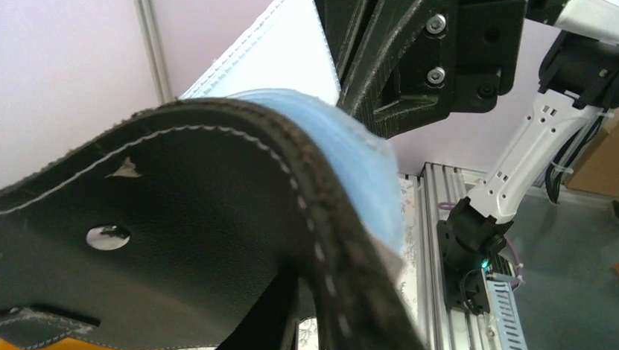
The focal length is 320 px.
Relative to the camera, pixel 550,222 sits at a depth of 700 mm.
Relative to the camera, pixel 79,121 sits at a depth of 646 mm.
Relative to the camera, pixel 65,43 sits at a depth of 581 mm.
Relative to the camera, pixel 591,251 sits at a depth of 641 mm.
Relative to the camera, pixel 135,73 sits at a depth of 770 mm.
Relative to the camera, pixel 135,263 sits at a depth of 106 mm.
